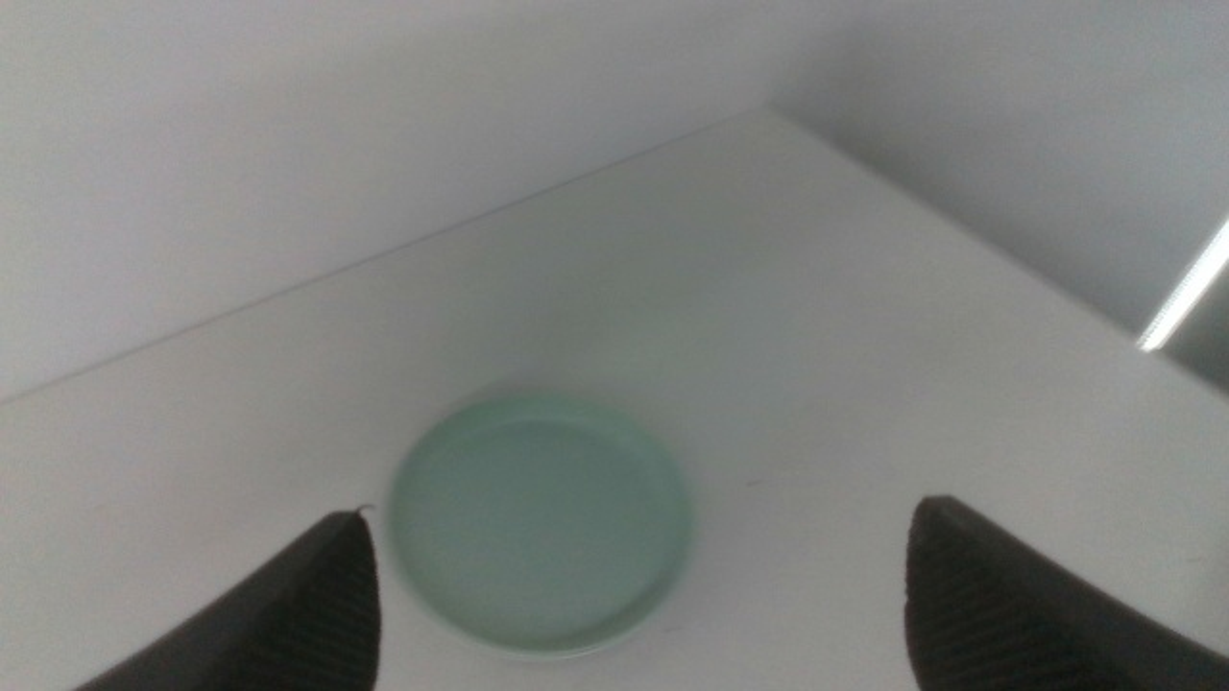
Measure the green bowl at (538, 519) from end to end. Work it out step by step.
True span ≈ 18.2 cm
Opposite edges: (455, 625), (623, 415)
Apparent span = sqrt((623 - 455)^2 + (625 - 415)^2) = 269 px
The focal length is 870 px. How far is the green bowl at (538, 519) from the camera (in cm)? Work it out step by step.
Depth = focal length * true span / apparent span = 870 * 18.2 / 269 = 58.9 cm
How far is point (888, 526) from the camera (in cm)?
56.9
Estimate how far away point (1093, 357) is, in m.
0.693
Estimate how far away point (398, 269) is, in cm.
71.1
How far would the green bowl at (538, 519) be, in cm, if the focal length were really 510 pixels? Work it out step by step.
Depth = focal length * true span / apparent span = 510 * 18.2 / 269 = 34.5 cm
